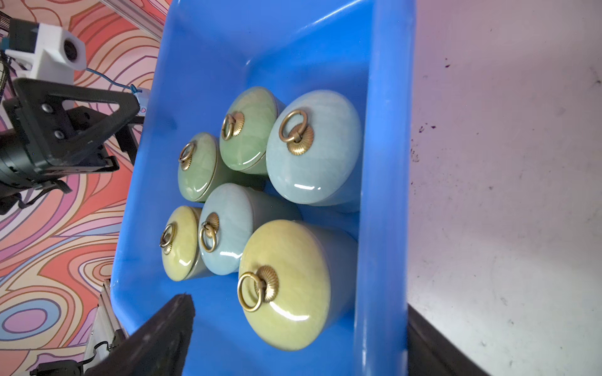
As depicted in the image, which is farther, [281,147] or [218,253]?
[218,253]

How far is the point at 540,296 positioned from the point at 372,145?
0.510 ft

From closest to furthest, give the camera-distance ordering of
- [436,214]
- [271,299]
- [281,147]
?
[271,299]
[281,147]
[436,214]

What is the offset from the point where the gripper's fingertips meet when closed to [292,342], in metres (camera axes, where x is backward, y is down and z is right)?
(-0.031, 0.036, 0.000)

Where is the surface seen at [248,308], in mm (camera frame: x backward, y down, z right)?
(-134, 71, -28)

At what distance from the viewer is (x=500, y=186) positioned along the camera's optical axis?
15.6 centimetres

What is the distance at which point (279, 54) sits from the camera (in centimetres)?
31.2

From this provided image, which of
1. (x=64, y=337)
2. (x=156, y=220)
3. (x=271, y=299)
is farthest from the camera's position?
(x=64, y=337)

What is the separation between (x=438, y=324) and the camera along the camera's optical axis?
16.3 centimetres

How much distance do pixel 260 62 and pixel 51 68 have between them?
0.244 metres

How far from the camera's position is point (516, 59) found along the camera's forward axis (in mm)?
164

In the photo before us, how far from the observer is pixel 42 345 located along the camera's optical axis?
561 millimetres

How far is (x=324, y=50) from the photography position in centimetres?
26.2

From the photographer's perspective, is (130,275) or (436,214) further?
(130,275)

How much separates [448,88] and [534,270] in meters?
0.144

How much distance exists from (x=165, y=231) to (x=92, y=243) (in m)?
0.579

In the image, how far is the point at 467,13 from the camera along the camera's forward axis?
19.0 centimetres

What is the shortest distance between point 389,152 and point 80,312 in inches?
35.72

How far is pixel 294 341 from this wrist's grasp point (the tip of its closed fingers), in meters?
0.047

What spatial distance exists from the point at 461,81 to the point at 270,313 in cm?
23.3

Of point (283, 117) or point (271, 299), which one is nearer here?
point (271, 299)

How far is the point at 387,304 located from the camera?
0.082 m

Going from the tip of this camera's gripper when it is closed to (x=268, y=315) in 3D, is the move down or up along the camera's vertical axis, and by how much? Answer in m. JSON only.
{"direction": "down", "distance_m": 0.024}

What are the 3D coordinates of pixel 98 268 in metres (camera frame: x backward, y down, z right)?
(-0.624, 0.222, -0.574)

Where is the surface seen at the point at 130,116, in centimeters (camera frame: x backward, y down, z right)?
(-20.9, -6.6, -16.1)

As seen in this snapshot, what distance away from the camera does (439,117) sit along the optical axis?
0.617 feet

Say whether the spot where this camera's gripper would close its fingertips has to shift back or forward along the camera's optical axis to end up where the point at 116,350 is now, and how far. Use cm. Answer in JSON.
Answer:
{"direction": "back", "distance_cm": 2.5}
